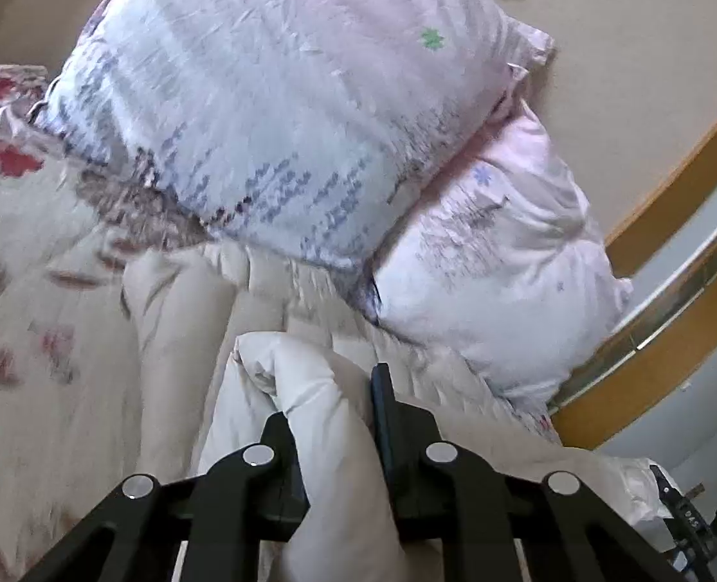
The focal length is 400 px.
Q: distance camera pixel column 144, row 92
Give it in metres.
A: about 0.27 metres
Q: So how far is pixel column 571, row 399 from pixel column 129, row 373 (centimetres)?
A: about 207 centimetres
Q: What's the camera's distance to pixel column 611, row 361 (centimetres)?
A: about 165 centimetres
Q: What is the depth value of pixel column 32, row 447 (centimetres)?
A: about 14 centimetres
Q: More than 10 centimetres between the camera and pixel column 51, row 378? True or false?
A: true
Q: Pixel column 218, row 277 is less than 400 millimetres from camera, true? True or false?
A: true
